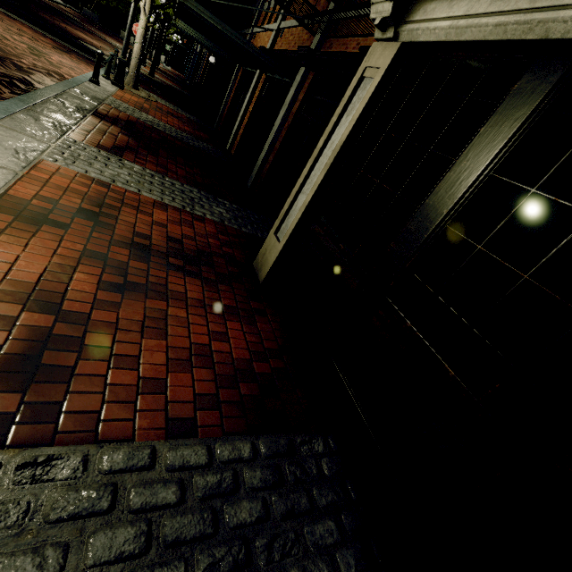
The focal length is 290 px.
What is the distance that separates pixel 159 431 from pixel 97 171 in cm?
405

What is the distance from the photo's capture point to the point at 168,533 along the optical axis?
1.47m

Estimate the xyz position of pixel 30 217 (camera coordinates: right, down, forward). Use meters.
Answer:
(-2.51, -0.67, 2.82)

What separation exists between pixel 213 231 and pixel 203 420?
322cm

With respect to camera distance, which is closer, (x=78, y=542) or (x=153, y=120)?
(x=78, y=542)

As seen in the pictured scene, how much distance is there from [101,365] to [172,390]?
1.67 ft

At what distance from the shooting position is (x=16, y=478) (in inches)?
53.3

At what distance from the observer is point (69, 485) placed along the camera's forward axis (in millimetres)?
1425

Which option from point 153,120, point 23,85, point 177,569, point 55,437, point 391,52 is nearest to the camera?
point 177,569

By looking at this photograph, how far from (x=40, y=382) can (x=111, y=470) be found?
2.35 feet

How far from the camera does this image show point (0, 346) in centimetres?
180

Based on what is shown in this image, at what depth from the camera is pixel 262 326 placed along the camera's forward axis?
3273mm

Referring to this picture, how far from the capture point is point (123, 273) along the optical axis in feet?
9.30

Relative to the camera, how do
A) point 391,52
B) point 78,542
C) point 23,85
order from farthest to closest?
point 23,85 > point 391,52 > point 78,542

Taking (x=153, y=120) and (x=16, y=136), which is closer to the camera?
(x=16, y=136)

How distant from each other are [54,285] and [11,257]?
16.4 inches

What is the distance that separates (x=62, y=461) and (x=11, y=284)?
57.2 inches

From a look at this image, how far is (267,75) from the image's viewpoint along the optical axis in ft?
30.8

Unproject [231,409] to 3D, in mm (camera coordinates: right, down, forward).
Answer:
(-424, 970, 2240)

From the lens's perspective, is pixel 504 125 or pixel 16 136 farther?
pixel 16 136

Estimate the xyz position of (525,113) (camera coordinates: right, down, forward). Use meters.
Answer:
(1.49, -1.07, 1.78)

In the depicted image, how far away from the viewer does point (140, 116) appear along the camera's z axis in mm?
8148

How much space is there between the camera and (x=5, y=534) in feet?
3.97
